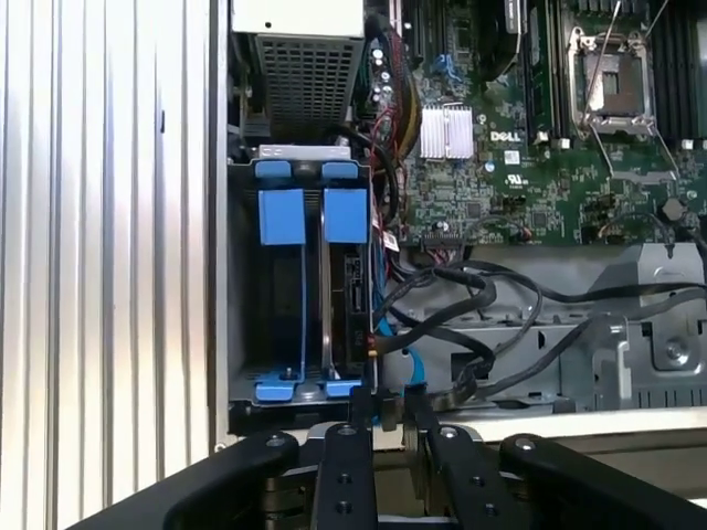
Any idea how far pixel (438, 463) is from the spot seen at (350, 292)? 11.8 cm or so.
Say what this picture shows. A black gripper reaches over an opened computer with exposed cables, a circuit board and a drive bay, next to a ridged metal surface.
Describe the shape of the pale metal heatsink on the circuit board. It looks roughly square from above, with parallel fins.
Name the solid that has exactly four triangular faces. A tetrahedron.
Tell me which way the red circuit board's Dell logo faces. The circuit board is green, not red.
